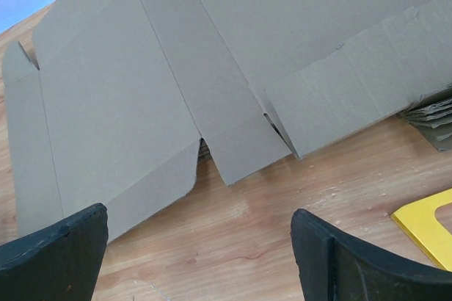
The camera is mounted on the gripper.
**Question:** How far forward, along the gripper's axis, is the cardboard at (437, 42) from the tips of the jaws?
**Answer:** 12 centimetres

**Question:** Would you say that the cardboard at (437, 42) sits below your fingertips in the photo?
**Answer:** no

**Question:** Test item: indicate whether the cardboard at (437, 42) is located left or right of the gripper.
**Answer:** right

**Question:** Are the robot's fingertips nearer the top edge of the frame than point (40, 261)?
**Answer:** yes

